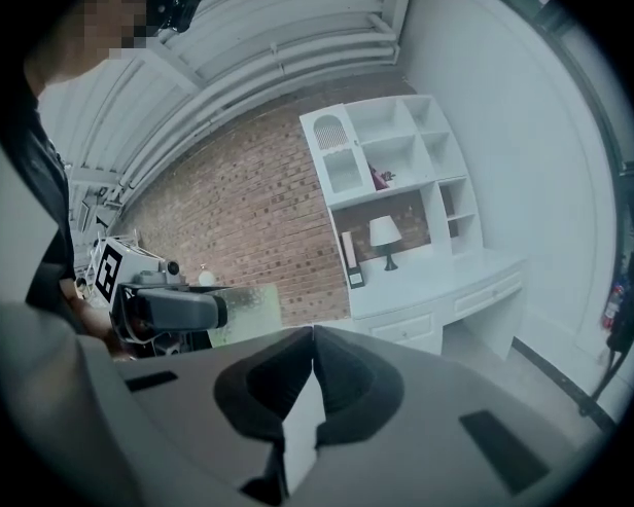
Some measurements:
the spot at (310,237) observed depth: 4 ft
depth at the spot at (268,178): 4 ft
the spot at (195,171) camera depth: 4 ft
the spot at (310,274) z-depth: 4 ft
